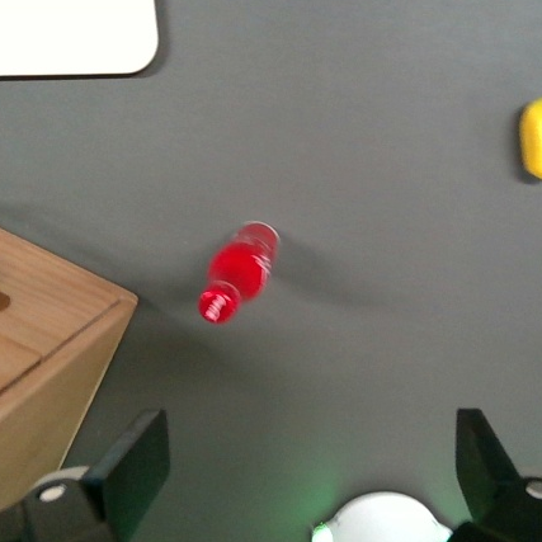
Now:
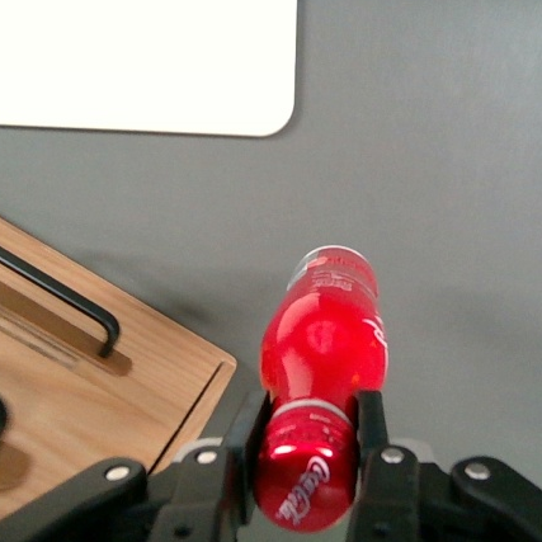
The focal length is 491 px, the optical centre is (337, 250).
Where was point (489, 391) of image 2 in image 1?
[385, 312]
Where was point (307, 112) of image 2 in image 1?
[174, 44]
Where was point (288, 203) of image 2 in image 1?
[168, 140]
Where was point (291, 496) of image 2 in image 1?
moved
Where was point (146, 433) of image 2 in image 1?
[8, 358]
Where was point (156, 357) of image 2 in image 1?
[41, 294]
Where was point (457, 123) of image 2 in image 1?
[326, 47]
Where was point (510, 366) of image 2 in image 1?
[403, 286]
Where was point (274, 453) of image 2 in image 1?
moved
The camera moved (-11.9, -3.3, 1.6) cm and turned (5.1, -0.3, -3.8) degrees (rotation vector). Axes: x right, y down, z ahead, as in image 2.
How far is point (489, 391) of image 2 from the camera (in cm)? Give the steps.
Match in image 1: (385, 312)
Lens distortion: small
Corrected for the turn = (385, 312) rotated by (-5.1, 0.3, 3.8) degrees = (383, 360)
Disparity in x = 383 - 489 = -106 px
Pixels from centre = 383 - 337 = 46 px
Depth = (focal length * move right - pixels from centre * move ahead) / disparity = (491 * (-11.9) - 46 * 1.6) / (-106) = (-5842.9 - 73.6) / (-106) = -5916.5 / (-106) = 55.8 cm
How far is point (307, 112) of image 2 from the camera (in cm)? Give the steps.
Match in image 1: (174, 44)
Lens distortion: small
Corrected for the turn = (174, 44) rotated by (-5.1, 0.3, 3.8) degrees = (194, 84)
Disparity in x = 194 - 307 = -113 px
Pixels from centre = 194 - 337 = -143 px
Depth = (focal length * move right - pixels from centre * move ahead) / disparity = (491 * (-11.9) - (-143) * 1.6) / (-113) = (-5842.9 - (-228.8)) / (-113) = -5614.1 / (-113) = 49.7 cm
